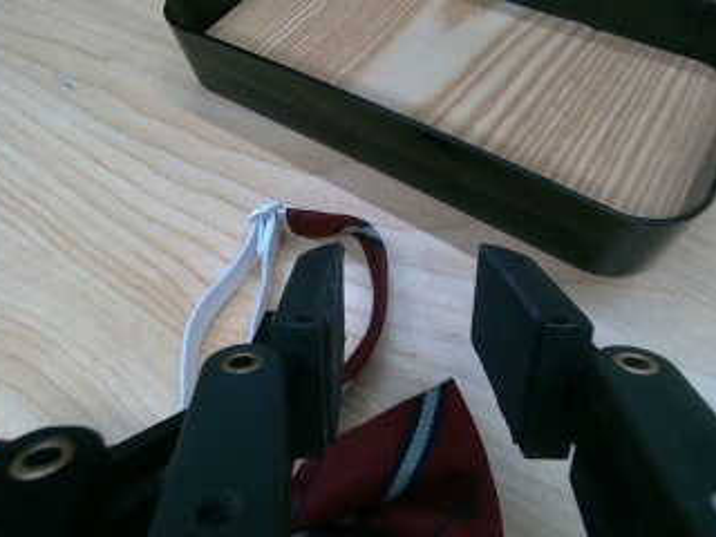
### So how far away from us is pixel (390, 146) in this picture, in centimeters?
Roughly 15.8 centimeters.

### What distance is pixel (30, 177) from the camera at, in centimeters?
Roughly 19.2 centimeters.

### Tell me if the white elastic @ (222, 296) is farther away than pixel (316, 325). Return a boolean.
True

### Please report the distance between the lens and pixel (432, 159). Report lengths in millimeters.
Roughly 149 millimeters.

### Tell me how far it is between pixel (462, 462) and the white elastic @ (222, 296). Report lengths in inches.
Roughly 3.5 inches.

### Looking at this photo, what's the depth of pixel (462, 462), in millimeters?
Roughly 114 millimeters.

